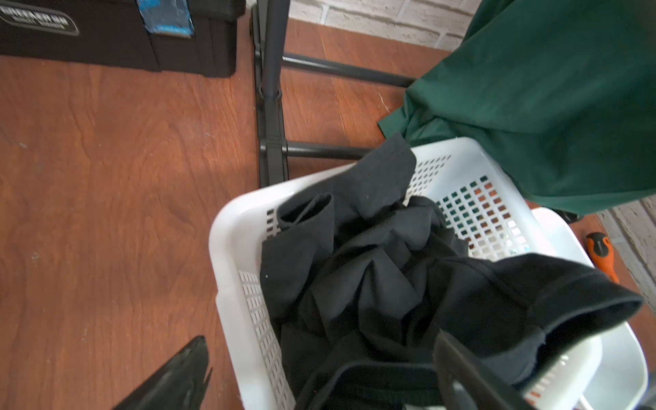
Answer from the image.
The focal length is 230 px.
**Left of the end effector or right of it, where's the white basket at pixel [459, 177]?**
right

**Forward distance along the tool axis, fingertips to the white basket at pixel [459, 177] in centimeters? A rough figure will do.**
24 centimeters

